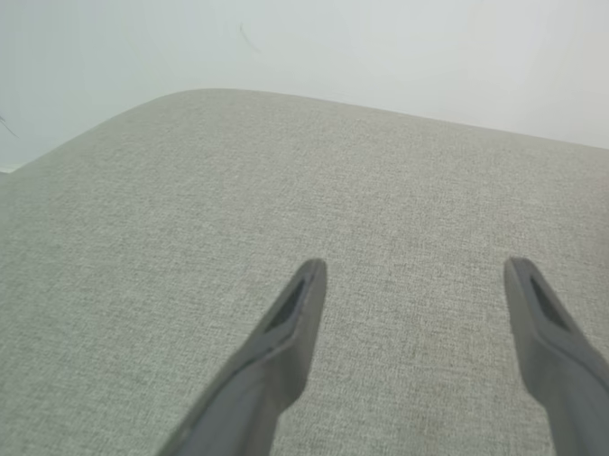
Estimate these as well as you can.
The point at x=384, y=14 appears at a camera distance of 592mm.
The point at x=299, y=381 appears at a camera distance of 91mm.
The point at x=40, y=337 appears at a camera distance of 234mm.
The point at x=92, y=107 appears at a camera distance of 816mm.
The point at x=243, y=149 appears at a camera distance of 381mm.
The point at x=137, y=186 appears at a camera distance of 340mm.
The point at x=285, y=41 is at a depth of 655mm.
